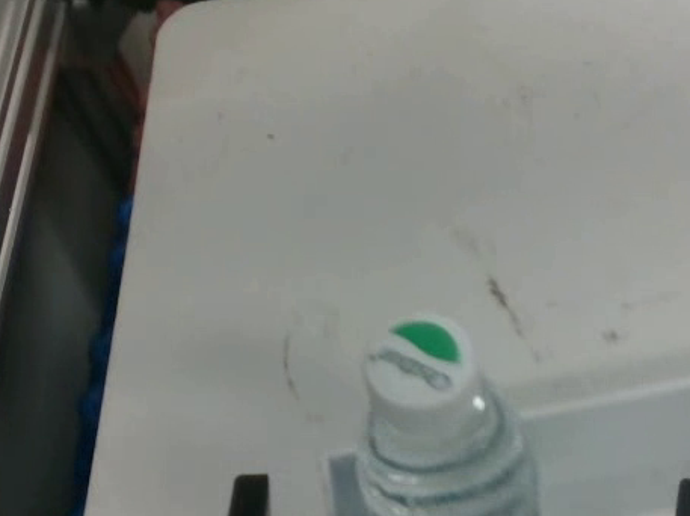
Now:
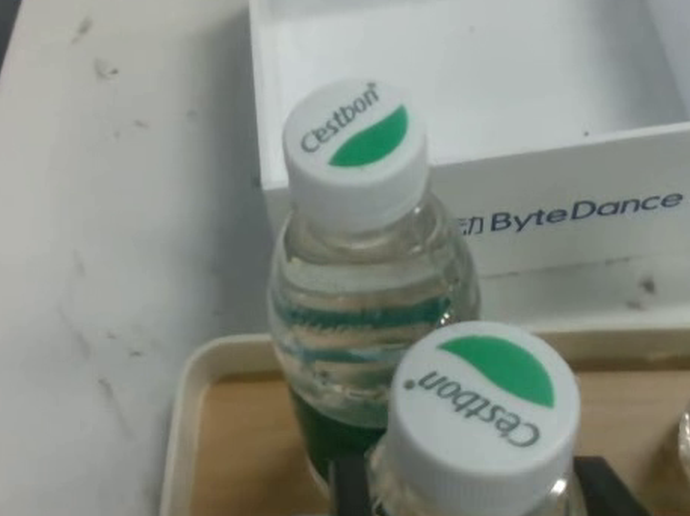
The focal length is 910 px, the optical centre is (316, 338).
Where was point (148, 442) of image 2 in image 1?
out of view
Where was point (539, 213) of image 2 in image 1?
out of view
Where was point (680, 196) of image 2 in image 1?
out of view
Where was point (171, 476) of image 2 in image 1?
out of view
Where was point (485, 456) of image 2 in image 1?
out of view
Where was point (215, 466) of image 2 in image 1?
out of view
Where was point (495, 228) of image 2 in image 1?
out of view
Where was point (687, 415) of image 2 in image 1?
out of view
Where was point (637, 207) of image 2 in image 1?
out of view
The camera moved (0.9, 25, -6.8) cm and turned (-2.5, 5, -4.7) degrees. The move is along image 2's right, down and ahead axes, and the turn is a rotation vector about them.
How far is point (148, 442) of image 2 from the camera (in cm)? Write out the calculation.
In image 1: out of view, so can't triangulate
Estimated depth ≈ 38.1 cm
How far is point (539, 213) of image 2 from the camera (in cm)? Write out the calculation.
In image 1: out of view, so can't triangulate
Estimated depth ≈ 36.5 cm
